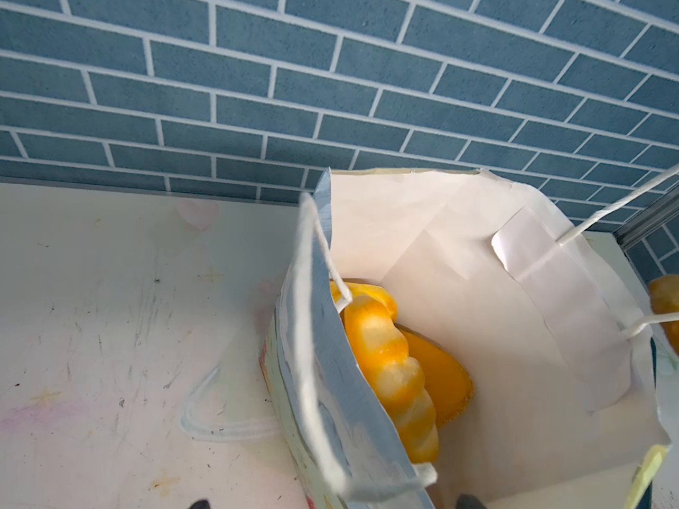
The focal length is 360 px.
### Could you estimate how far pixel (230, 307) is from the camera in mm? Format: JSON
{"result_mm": 430}

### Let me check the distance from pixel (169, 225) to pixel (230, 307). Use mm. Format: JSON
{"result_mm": 137}

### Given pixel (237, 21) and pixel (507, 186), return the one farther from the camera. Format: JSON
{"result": "pixel (237, 21)"}

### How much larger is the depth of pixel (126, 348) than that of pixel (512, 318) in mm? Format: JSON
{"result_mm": 129}

